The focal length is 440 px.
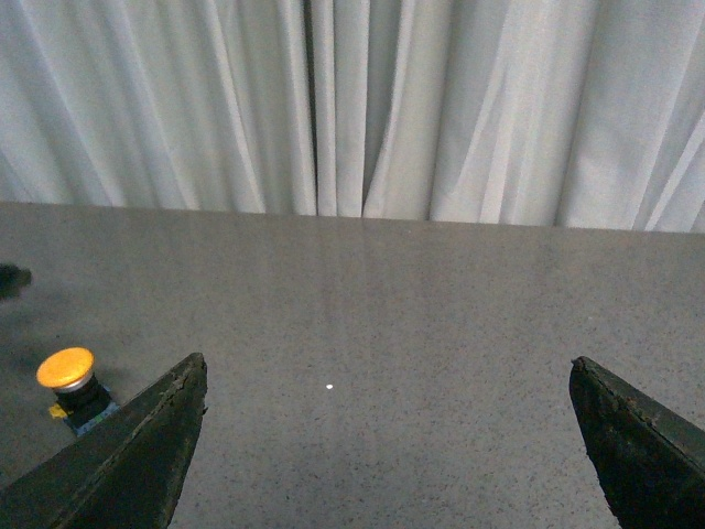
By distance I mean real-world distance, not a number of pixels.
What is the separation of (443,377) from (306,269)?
0.248 m

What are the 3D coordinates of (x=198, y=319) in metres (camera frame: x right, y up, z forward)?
(-0.175, -0.056, 0.497)

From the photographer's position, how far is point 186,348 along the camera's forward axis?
453 mm

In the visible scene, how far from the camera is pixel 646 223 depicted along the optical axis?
0.620 metres

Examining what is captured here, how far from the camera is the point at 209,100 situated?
2.176 ft

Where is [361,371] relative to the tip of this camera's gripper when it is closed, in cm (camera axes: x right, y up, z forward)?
(0.1, -7.5, 32.1)

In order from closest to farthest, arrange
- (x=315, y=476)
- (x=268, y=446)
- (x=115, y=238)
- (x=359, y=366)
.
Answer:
(x=315, y=476)
(x=268, y=446)
(x=359, y=366)
(x=115, y=238)

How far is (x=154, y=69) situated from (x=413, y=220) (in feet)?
1.472

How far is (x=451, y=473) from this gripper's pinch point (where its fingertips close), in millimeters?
272

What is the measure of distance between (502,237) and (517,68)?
0.231 metres

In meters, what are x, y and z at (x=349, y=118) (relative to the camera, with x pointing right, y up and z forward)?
(-0.004, 0.211, 0.610)

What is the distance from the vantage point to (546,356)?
43.2 centimetres

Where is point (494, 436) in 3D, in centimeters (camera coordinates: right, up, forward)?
(11.5, -13.6, 35.5)

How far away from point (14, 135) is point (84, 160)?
0.120 m

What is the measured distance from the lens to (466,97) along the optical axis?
556mm

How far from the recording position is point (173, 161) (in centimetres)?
71.5

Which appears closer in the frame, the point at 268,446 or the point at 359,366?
the point at 268,446

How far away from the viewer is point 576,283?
53.5 centimetres

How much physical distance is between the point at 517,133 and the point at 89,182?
71.0 centimetres

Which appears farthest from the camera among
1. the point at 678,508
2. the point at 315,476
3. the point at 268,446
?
the point at 268,446

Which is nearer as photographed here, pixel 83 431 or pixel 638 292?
pixel 83 431

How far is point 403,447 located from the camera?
349 mm

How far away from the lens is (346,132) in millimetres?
626

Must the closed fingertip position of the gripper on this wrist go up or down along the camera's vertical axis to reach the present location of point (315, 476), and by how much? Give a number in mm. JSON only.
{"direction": "down", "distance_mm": 133}

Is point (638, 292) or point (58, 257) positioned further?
point (58, 257)

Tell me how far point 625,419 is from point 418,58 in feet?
1.860

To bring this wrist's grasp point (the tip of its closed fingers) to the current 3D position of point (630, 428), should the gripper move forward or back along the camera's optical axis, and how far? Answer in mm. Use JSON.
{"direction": "back", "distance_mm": 21}
